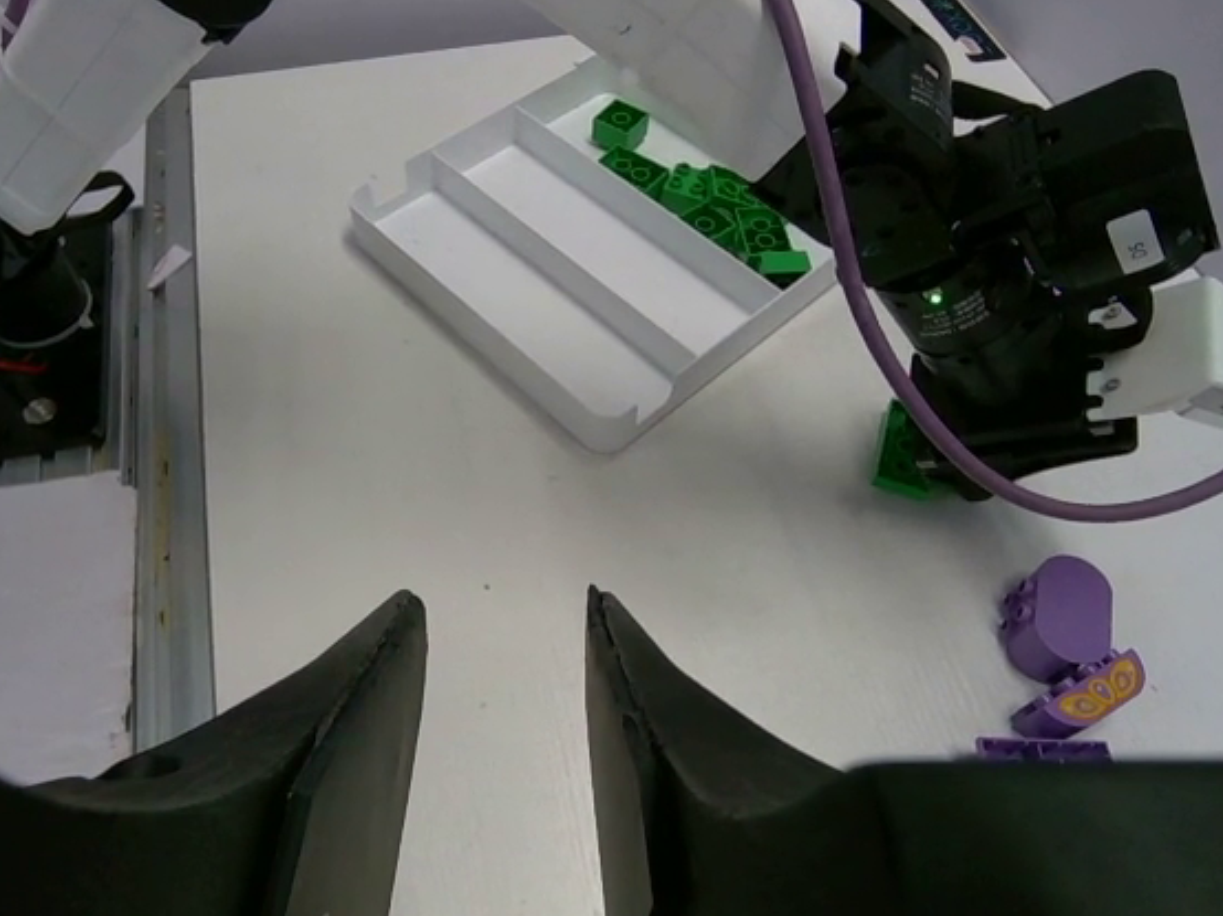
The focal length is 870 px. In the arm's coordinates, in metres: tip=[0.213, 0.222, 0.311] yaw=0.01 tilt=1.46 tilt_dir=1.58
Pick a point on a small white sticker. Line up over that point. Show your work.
Small white sticker: at (1133, 243)
Spot straight below the gripper: (501, 901)
Offset right in the image ≈ 0.229 m
Offset up in the image ≈ 0.195 m
Image right, in the arm's axes = (cos(yaw), sin(yaw)) = (cos(0.01), sin(0.01)) = (1.000, 0.010)
Image up, in the arm's axes = (-sin(yaw), cos(yaw)) = (-0.010, 1.000)
Move = offset right · image right + offset up · image up = 0.229 · (1.000, 0.010) + 0.195 · (-0.010, 1.000) = (0.227, 0.197) m
Target = tip + move = (0.213, 0.222) + (0.227, 0.197) = (0.440, 0.419) m
Length of the move = √(0.227² + 0.197²) = 0.301 m
Lined up already (within 0.02 m)? 0.301 ≥ 0.02, so no
